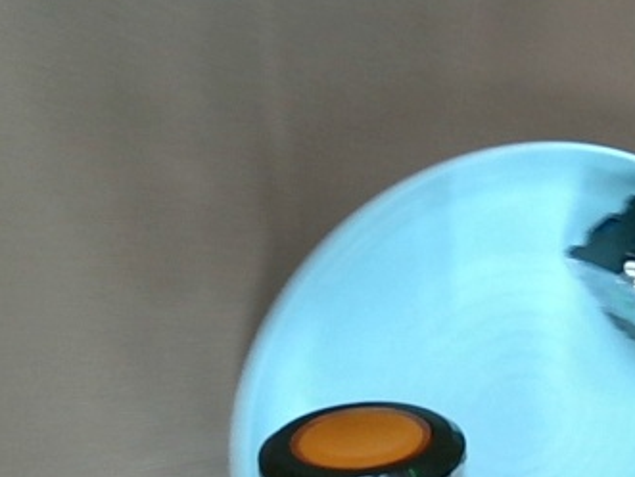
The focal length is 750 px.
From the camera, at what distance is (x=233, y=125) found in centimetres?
21.1

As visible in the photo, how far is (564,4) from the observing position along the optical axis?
214mm

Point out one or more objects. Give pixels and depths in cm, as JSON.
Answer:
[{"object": "light-blue plate", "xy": [447, 355], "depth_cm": 22.8}]

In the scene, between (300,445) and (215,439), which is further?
(215,439)

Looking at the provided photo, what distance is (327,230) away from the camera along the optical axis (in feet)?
0.720

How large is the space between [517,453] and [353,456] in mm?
132

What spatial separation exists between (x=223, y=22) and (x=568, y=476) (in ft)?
0.593

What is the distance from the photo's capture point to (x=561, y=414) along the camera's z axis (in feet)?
0.779

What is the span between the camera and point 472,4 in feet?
0.695

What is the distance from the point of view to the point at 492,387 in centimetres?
23.2

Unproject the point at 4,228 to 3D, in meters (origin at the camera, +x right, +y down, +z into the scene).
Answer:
(-0.081, -0.002, 0.210)

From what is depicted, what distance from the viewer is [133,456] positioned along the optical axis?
8.89 inches

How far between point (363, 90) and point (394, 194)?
0.104 feet

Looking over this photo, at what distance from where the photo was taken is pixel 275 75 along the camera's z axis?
0.689ft

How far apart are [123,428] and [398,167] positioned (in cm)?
11.1

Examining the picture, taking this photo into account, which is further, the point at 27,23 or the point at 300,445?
the point at 27,23

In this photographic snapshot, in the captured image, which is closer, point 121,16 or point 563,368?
point 121,16

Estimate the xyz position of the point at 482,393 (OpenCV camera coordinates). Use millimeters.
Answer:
(53, 50, 232)
